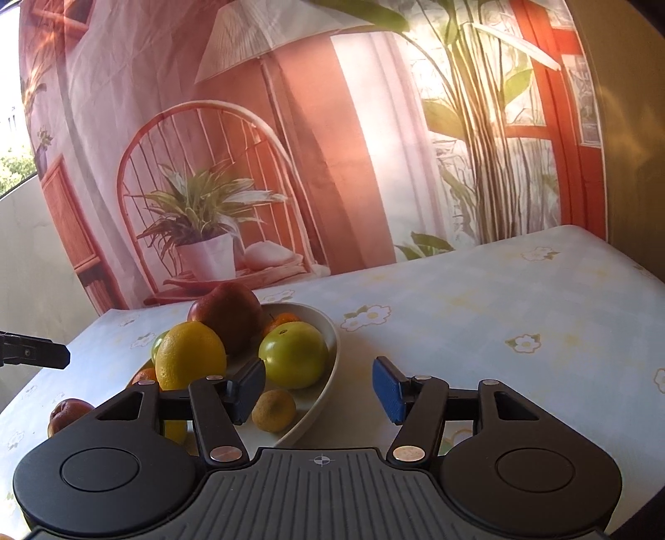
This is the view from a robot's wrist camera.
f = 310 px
Who is nearer to the camera, the spot at x=95, y=379 or the spot at x=324, y=470?
It looks like the spot at x=324, y=470 is nearer.

Hey, which is nearer the camera, the spot at x=58, y=338 or the spot at x=504, y=173?
The spot at x=504, y=173 is nearer.

Tell me the distance from the viewpoint to the spot at x=387, y=182. Roughly is fine.
Roughly 42 cm.

In this picture, how far from the camera is the spot at x=565, y=379? Roughly is fine.
It's 13 cm away.

What distance is the spot at x=169, y=69 from the camera at? Roughly is fine.
38 cm.

What's the 3D distance the spot at x=58, y=338 to the spot at x=324, y=470? Roughly is fine.
Approximately 120 cm.

how far apart the spot at x=95, y=379 and the spot at x=169, y=69
Roughly is fine.
About 49 cm.

